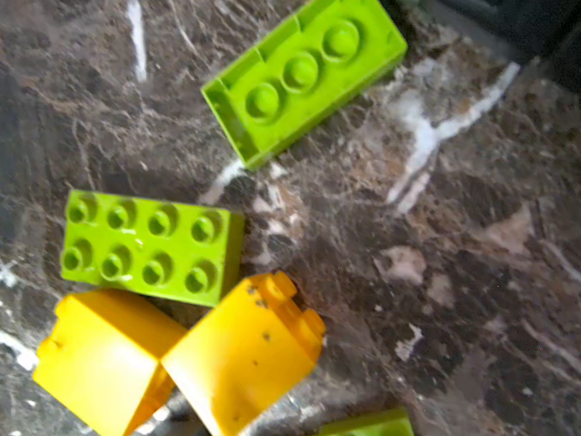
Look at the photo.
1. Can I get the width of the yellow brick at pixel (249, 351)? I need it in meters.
0.043 m
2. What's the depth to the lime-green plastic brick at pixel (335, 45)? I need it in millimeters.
129 mm
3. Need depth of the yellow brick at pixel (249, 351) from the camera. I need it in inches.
4.4 in
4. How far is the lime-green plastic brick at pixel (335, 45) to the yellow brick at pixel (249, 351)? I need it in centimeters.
9.9 cm
